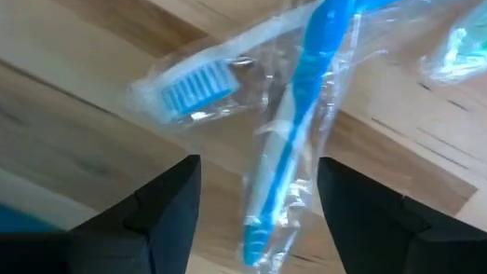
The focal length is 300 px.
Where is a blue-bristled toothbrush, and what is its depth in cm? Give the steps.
Pixel: (335, 3)
Edge pixels: (282, 98), (314, 109)
Size in the image = sqrt((314 - 282)**2 + (109 - 98)**2) = 34 px
Real size ~ 1.2 cm
Distance from the camera = focal length * real size / size in the image = 300 * 1.2 / 34 = 10.6 cm
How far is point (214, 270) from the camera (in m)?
0.139
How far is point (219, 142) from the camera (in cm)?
12.0
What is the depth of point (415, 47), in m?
0.109
